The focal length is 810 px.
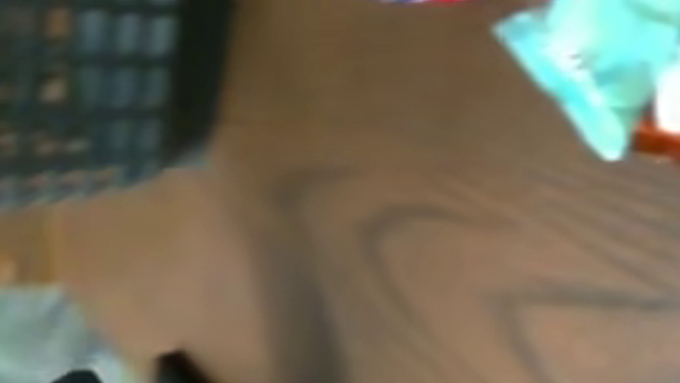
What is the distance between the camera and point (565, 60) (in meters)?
0.267

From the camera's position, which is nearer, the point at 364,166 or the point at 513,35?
the point at 513,35

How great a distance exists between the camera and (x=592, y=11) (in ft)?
0.839

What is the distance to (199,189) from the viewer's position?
64.8cm

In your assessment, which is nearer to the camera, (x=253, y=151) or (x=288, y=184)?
(x=288, y=184)

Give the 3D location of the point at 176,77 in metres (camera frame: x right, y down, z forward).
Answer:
(-0.109, -0.080, 0.582)

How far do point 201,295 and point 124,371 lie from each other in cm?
19.0

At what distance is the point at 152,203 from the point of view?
2.385ft

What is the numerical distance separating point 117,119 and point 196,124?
0.059m

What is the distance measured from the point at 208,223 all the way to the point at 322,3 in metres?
0.215

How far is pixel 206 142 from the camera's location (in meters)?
0.624

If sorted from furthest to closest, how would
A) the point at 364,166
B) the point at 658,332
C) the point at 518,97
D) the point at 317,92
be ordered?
1. the point at 317,92
2. the point at 364,166
3. the point at 518,97
4. the point at 658,332

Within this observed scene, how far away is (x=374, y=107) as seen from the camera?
1.474ft

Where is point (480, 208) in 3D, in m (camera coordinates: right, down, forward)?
(0.068, 0.008, 0.380)

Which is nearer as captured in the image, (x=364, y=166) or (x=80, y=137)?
(x=364, y=166)

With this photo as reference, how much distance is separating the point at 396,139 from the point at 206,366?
294 mm

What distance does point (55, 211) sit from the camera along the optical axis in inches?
38.01

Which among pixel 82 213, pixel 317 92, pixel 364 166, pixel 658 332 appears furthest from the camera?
pixel 82 213

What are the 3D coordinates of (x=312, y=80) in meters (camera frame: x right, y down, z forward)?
(-0.015, -0.069, 0.504)

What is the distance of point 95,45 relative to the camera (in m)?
0.539

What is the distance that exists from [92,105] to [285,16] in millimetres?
137

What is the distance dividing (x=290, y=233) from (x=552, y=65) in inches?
11.21

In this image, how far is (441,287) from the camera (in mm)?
407
